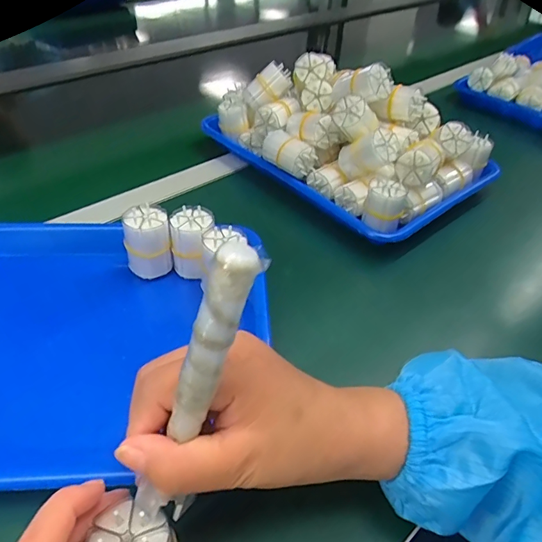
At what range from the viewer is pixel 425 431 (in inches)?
9.69

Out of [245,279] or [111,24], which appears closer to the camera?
[245,279]

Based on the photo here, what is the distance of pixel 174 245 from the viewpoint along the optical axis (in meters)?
0.405

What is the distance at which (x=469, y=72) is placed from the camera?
0.785m

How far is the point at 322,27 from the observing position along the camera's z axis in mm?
2105

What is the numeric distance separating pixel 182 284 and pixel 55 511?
245 millimetres

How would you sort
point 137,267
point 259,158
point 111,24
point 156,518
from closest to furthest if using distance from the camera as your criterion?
point 156,518
point 137,267
point 259,158
point 111,24

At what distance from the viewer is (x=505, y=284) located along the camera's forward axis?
0.694 meters

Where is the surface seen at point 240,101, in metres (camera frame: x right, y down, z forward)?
(-0.039, -0.218, 0.583)

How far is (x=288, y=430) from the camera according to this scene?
21.3cm

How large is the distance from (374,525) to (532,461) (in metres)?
0.102

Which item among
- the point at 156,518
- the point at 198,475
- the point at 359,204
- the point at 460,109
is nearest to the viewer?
the point at 198,475

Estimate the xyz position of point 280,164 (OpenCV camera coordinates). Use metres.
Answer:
(0.011, -0.122, 0.519)

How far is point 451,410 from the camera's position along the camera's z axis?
25.5 cm

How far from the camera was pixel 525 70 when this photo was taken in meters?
0.841

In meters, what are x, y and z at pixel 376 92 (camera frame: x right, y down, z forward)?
(0.113, -0.192, 0.488)

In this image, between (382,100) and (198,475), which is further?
(382,100)

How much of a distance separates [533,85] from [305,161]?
0.530 metres

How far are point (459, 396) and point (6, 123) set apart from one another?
1.739 metres

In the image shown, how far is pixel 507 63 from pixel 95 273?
30.41 inches

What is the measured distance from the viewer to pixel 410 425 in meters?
0.249

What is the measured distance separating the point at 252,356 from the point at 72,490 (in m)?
0.101
